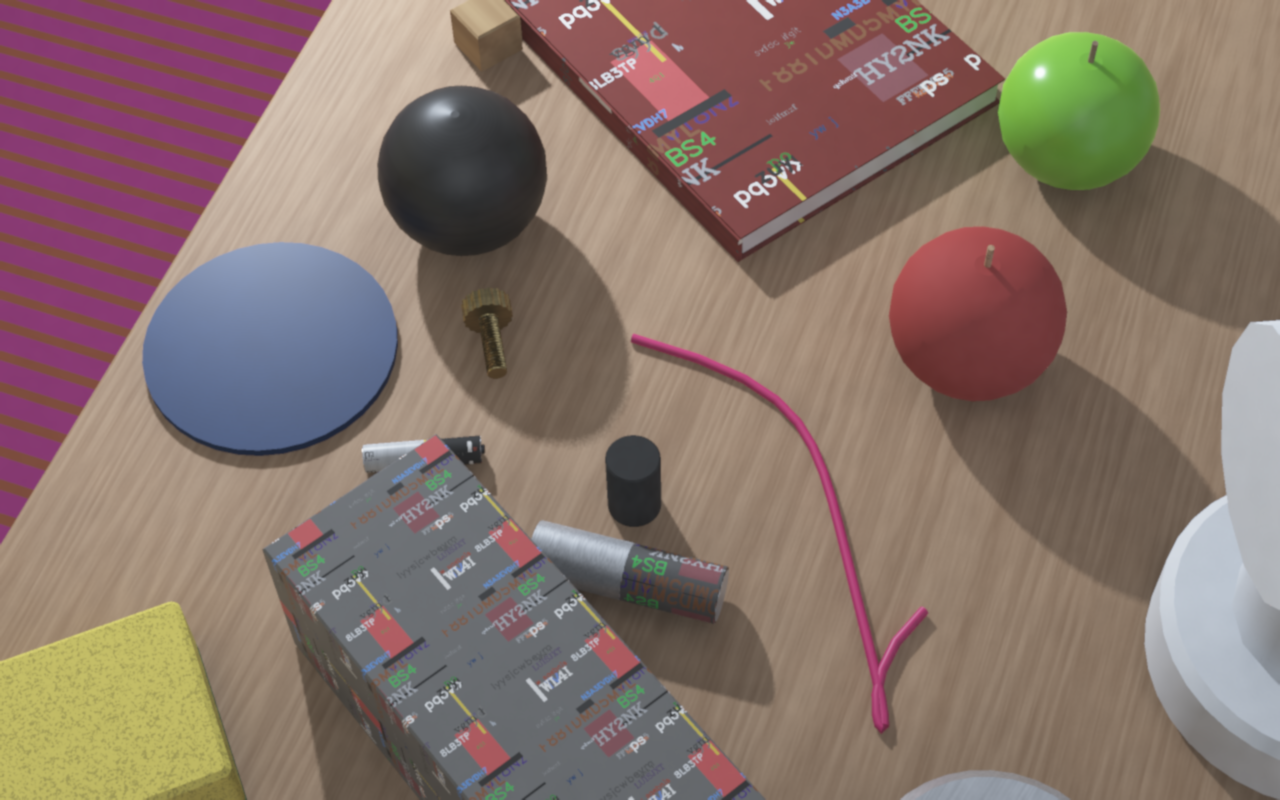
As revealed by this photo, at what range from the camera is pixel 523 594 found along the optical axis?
2.168 feet

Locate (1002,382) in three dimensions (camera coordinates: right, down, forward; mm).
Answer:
(132, -6, 748)

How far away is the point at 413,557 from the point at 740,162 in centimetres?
24.7

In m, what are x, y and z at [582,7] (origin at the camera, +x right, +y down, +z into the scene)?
(-0.025, -0.168, 0.879)

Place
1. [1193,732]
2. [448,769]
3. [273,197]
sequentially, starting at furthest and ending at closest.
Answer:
[273,197]
[1193,732]
[448,769]

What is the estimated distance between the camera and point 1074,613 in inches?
28.81

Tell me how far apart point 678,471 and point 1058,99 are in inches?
8.19

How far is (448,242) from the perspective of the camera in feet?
2.59

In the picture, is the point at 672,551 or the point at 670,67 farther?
the point at 670,67

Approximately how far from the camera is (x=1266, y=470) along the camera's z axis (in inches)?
23.85

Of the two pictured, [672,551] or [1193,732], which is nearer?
[1193,732]

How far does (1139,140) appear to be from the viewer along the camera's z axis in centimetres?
80.3

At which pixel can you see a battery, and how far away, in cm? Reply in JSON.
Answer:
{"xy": [635, 572], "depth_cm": 72.1}

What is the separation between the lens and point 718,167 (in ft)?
2.72

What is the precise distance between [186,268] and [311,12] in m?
0.96

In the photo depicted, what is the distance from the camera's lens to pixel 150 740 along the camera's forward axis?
672mm

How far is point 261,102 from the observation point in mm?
1680

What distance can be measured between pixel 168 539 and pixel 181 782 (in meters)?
0.12
